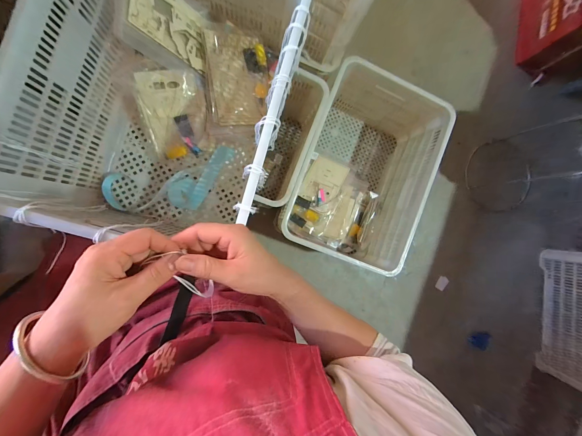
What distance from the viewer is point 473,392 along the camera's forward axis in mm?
1283

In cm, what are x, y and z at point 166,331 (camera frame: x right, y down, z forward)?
(-18.2, 16.7, 37.6)

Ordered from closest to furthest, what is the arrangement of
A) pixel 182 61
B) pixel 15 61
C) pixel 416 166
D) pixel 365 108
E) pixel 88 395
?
pixel 88 395 → pixel 15 61 → pixel 182 61 → pixel 416 166 → pixel 365 108

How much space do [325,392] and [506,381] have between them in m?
1.563

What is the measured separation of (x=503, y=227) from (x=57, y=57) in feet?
5.829

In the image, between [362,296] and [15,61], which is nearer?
[15,61]

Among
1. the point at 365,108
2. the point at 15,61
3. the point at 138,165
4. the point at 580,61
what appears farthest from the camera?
the point at 580,61

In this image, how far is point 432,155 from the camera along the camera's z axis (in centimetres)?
88.6

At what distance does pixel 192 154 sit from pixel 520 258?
1.605m

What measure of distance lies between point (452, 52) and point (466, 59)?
68mm

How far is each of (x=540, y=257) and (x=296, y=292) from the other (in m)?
1.579

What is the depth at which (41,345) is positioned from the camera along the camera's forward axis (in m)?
0.208

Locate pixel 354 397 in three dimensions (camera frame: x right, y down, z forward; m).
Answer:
(0.055, 0.157, 0.224)

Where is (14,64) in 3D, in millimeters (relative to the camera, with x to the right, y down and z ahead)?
(-423, -236, 393)

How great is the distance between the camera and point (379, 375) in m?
0.273

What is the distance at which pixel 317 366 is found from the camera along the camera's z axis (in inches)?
10.43

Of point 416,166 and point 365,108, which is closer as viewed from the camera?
point 416,166

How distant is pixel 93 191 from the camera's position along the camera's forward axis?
2.159 ft

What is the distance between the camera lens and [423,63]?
1.091m

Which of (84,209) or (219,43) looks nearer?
(84,209)

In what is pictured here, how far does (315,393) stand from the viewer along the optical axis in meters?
0.221

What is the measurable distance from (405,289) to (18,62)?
4.427ft

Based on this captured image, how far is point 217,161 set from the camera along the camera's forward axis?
0.711 meters
